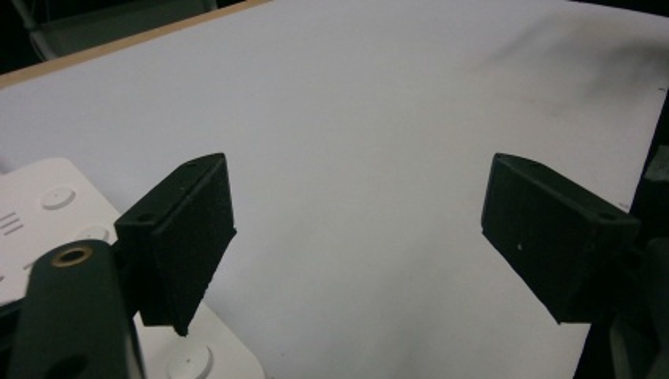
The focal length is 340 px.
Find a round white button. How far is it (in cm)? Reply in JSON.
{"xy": [191, 359], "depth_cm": 12.1}
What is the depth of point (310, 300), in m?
0.168
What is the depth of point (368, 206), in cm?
21.4
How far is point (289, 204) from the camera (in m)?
0.217
